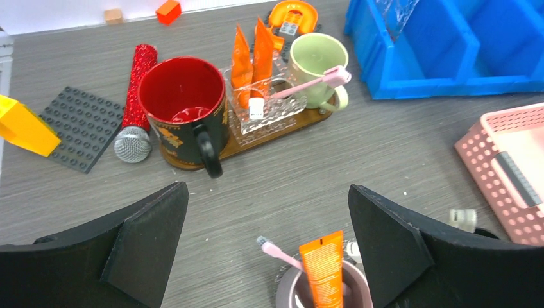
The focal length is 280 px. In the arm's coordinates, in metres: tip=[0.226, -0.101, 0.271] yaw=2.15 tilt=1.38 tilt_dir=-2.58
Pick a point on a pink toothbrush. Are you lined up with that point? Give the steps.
Pink toothbrush: pixel (337, 77)
Spot straight below the gripper: (256, 261)
Gap right in the image ~ 0.085 m
Gap up in the image ~ 0.176 m
Image right, in the arm's axes = (cos(yaw), sin(yaw)) = (cos(2.15), sin(2.15)) = (-0.547, 0.837)
Image up, in the arm's axes = (-sin(yaw), cos(yaw)) = (-0.837, -0.547)
Move = gap right * image right + gap up * image up = 0.085 * (-0.547, 0.837) + 0.176 * (-0.837, -0.547) = (-0.194, -0.025) m
New position = tip + move = (0.226, -0.101) + (-0.194, -0.025) = (0.032, -0.126) m
Distance to move = sqrt((-0.194)**2 + (-0.025)**2) = 0.196 m
Lined up (within 0.02 m)? 0.196 >= 0.02, so no
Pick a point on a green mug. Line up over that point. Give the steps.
Green mug: pixel (318, 52)
Spot straight below the gripper: (256, 261)
Gap right in the image ~ 0.091 m
Gap up in the image ~ 0.306 m
Image right, in the arm's axes = (cos(yaw), sin(yaw)) = (cos(2.15), sin(2.15)) = (-0.547, 0.837)
Image up, in the arm's axes = (-sin(yaw), cos(yaw)) = (-0.837, -0.547)
Move = gap right * image right + gap up * image up = 0.091 * (-0.547, 0.837) + 0.306 * (-0.837, -0.547) = (-0.306, -0.091) m
New position = tip + move = (0.226, -0.101) + (-0.306, -0.091) = (-0.080, -0.192) m
Distance to move = sqrt((-0.306)**2 + (-0.091)**2) = 0.319 m
Lined up before moving (within 0.02 m)? 0.319 >= 0.02, so no
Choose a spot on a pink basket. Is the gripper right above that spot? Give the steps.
Pink basket: pixel (499, 149)
Spot straight below the gripper: (256, 261)
Gap right in the image ~ 0.343 m
Gap up in the image ~ 0.140 m
Image right, in the arm's axes = (cos(yaw), sin(yaw)) = (cos(2.15), sin(2.15)) = (-0.547, 0.837)
Image up, in the arm's axes = (-sin(yaw), cos(yaw)) = (-0.837, -0.547)
Move = gap right * image right + gap up * image up = 0.343 * (-0.547, 0.837) + 0.140 * (-0.837, -0.547) = (-0.305, 0.211) m
New position = tip + move = (0.226, -0.101) + (-0.305, 0.211) = (-0.079, 0.110) m
Distance to move = sqrt((-0.305)**2 + 0.211**2) = 0.371 m
Lined up (within 0.02 m)? 0.371 >= 0.02, so no
